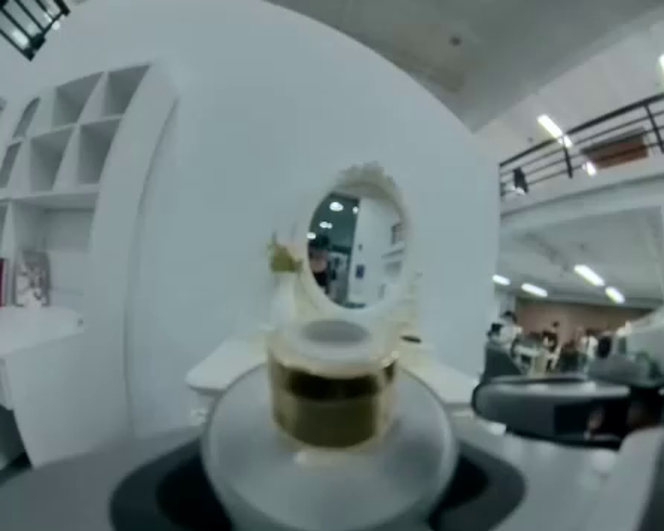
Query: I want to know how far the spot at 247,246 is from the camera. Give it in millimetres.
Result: 910
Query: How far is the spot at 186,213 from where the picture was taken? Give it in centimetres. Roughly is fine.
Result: 87
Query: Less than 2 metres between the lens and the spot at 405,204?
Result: Yep
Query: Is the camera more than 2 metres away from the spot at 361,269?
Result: Nope
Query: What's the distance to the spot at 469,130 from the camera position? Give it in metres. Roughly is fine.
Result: 1.25
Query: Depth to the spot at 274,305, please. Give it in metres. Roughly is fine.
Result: 0.76
